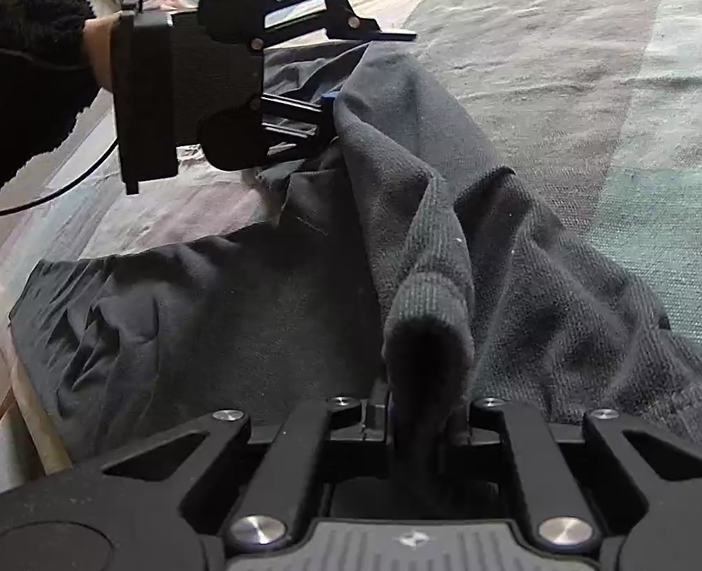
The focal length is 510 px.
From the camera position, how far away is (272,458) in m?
0.077

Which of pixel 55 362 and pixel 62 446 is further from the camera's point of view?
pixel 55 362

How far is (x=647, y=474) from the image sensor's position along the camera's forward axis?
0.206 feet

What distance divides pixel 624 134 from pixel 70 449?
1.259 ft

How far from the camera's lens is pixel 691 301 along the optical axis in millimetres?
142

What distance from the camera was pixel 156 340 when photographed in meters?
0.321

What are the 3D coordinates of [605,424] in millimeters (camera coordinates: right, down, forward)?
(43, 24, 80)

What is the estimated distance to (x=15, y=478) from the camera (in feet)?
1.532

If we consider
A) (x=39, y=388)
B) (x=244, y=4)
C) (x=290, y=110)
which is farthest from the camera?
(x=39, y=388)

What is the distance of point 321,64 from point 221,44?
250 mm

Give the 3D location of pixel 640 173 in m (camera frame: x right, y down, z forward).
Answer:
(0.116, -0.044, 0.183)

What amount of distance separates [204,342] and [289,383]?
0.091m

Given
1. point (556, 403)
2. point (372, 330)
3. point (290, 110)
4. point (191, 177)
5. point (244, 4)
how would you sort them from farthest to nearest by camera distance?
point (191, 177) > point (290, 110) > point (244, 4) > point (372, 330) > point (556, 403)

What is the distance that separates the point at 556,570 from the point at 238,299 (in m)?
0.255

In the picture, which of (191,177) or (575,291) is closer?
(575,291)

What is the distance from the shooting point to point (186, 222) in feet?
1.408

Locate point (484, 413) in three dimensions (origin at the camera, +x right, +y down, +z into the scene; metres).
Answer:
(0.025, 0.025, 0.096)

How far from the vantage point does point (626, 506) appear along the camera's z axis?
0.205 feet

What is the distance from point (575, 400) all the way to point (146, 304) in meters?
0.314

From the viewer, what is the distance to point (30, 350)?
0.500 metres

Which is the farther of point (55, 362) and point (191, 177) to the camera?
point (191, 177)

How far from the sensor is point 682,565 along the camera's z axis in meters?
0.045

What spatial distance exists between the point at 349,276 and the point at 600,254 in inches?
4.47
